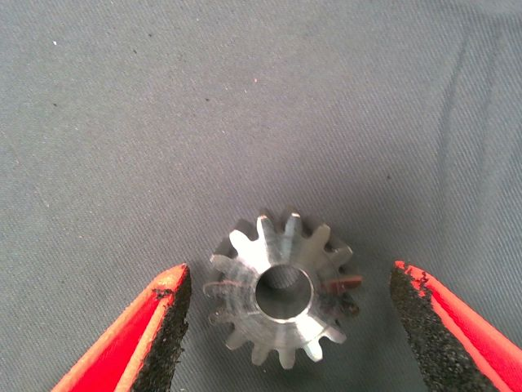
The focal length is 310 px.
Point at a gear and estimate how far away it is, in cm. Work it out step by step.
Pixel: (280, 287)
Opposite edges: (211, 259), (340, 316)
Apparent size = sqrt((340 - 211)^2 + (316 - 259)^2) = 141 px
Real size ≈ 4.1 cm
Depth = focal length * real size / apparent size = 310 * 4.1 / 141 = 9.0 cm
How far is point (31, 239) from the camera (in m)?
0.105
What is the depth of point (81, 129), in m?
0.104
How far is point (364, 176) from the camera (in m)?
0.107
